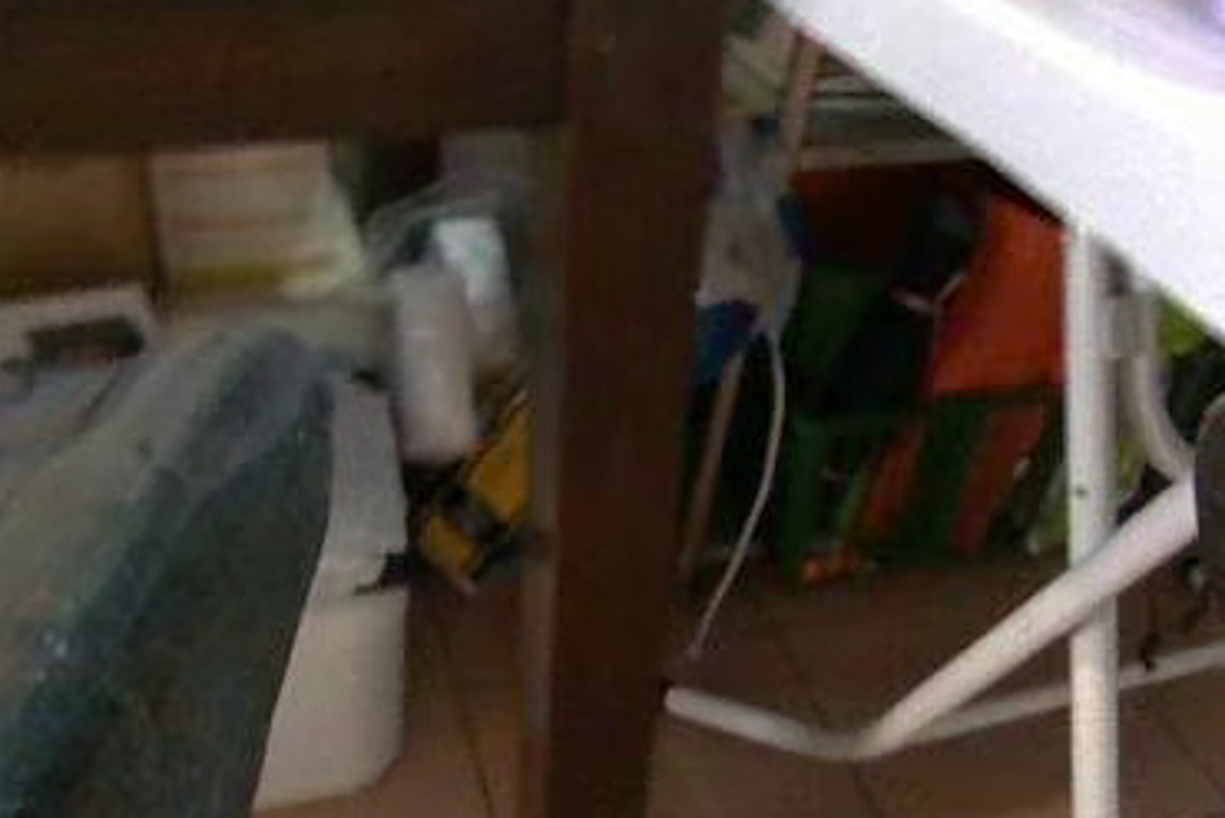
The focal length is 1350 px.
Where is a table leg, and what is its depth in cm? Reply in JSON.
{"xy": [627, 157], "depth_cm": 53.6}
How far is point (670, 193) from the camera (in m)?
0.550
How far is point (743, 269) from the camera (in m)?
0.878
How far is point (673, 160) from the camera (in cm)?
54.3
